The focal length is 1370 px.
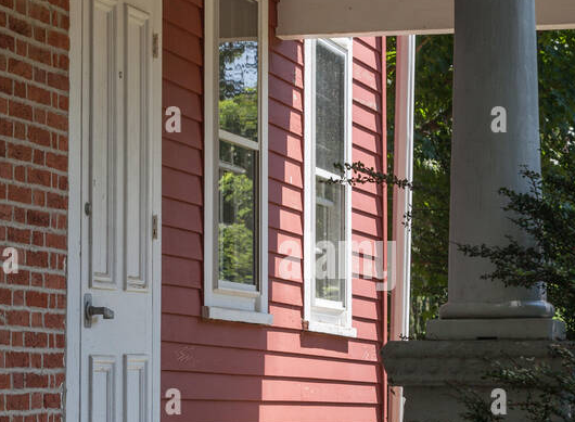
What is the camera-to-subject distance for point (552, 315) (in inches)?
154

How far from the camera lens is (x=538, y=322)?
3.80 meters

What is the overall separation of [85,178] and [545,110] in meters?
7.41

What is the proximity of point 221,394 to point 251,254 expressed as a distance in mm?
967

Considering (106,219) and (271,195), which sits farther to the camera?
(271,195)

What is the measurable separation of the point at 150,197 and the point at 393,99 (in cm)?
863

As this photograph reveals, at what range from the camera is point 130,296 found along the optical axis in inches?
278

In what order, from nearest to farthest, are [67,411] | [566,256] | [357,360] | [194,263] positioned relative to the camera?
[566,256], [67,411], [194,263], [357,360]

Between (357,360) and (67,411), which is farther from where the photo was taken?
(357,360)

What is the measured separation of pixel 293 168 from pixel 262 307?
1102 mm

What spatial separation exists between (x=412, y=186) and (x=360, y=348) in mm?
6643

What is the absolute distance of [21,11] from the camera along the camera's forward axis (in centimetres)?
618

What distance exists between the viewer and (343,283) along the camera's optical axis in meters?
10.3

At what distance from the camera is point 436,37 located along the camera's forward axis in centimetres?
1482

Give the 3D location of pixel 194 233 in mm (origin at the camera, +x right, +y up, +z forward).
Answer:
(-529, -132, 7880)

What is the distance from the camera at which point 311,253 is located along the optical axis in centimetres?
961

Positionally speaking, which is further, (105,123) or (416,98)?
(416,98)

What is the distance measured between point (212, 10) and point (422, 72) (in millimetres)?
6818

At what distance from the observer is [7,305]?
590cm

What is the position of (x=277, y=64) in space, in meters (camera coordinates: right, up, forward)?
(-0.07, 0.96, 9.13)

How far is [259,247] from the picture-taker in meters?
8.72

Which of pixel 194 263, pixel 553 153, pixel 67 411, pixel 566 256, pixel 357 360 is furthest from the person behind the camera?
pixel 553 153

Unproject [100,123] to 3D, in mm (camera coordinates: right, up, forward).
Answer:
(-925, 432, 6886)
